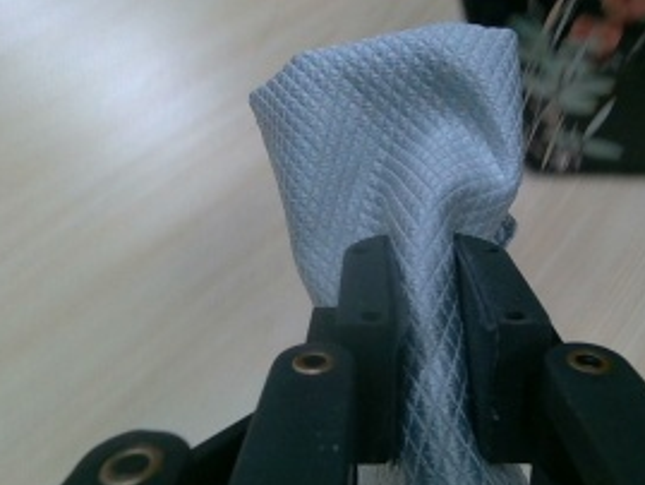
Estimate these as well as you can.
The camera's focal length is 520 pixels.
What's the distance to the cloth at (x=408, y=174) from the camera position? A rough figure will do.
4 inches
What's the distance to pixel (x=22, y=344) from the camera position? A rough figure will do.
9 inches
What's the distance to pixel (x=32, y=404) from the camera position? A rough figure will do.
8 inches
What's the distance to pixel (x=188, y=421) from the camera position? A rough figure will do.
8 inches
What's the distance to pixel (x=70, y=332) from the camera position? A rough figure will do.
9 inches
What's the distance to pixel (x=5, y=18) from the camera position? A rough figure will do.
14 inches
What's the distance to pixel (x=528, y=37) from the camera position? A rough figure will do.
8 inches
